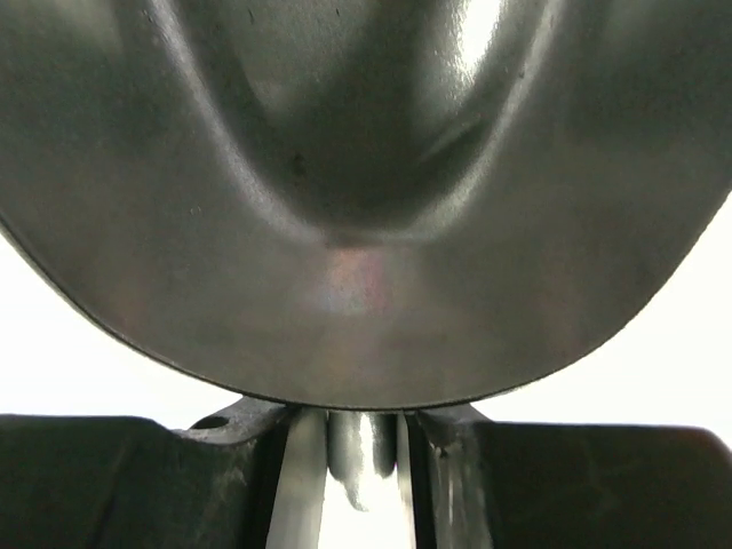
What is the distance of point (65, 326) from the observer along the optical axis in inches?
17.98

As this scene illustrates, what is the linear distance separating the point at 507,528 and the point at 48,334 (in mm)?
540

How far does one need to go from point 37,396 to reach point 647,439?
0.564 meters

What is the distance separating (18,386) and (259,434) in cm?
53.2

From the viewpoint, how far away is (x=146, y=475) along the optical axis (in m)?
0.031

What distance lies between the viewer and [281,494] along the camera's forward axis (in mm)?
56

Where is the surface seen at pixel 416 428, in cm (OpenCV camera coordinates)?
(0.3, 1.1, 3.3)

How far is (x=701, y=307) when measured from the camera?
0.456 metres

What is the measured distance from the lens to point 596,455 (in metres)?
0.032

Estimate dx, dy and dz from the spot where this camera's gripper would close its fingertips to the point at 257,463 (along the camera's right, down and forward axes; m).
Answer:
(-0.007, 0.001, -0.103)

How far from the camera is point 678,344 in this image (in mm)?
488

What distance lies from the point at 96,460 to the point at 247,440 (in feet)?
0.043

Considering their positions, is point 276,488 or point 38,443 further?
point 276,488

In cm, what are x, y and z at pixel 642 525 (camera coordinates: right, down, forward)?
(1.7, 1.6, 2.9)

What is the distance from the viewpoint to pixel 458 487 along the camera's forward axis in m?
0.030

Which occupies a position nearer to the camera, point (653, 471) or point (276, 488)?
point (653, 471)

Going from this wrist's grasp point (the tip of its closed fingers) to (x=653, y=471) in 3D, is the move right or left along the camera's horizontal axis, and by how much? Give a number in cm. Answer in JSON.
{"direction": "right", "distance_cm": 2.5}

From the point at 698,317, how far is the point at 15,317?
0.683m

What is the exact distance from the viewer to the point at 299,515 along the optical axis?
62 mm

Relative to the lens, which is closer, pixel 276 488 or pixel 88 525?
pixel 88 525

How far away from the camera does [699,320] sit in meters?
0.464

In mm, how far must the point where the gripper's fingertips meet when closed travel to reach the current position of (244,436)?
109

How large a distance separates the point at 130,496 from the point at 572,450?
0.102ft

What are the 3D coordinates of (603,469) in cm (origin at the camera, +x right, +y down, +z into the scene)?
(1.6, 1.4, 3.1)
